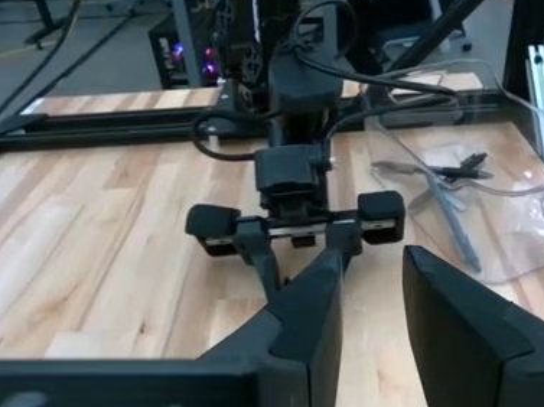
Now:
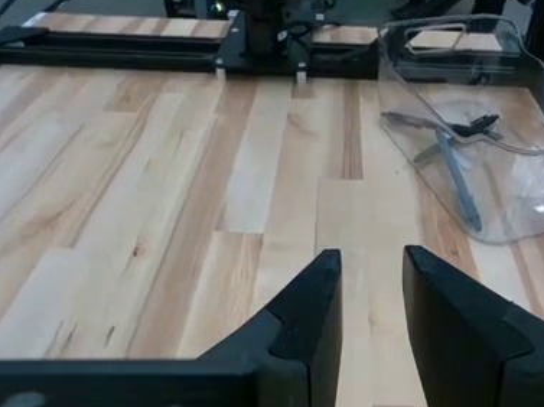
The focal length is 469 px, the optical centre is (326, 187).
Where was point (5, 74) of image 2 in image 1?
[7, 162]
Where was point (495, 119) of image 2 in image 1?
[484, 157]
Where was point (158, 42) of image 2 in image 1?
[151, 116]
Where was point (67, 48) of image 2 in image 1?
[65, 131]
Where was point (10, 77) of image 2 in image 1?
[13, 165]
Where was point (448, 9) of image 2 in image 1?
[426, 55]
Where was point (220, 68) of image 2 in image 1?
[212, 135]
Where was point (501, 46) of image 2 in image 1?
[481, 84]
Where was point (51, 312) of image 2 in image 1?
hidden
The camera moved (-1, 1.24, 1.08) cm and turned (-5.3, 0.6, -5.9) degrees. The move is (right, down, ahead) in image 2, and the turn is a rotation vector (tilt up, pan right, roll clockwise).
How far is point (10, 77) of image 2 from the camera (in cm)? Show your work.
In image 1: (13, 165)
Lens distortion: small
Without the rotation = (13, 165) rotated by (5.3, -0.6, 5.9) degrees = (8, 88)
Disparity in y = 88 - 77 = 11 px
Pixels from centre = 88 - 187 = -99 px
Depth = (focal length × move down - pixels from centre × move ahead) / disparity = (469 × 1.24 - (-99) × 1.08) / 11 = (581.56 - (-106.92)) / 11 = 688.48 / 11 = 62.6 cm
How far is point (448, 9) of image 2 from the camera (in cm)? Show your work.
In image 1: (426, 55)
Lens distortion: small
Without the rotation = (426, 55) rotated by (5.3, -0.6, 5.9) degrees = (439, 18)
Disparity in x = 439 - 448 = -9 px, too small to triangulate
Depth ≈ 61.5 cm
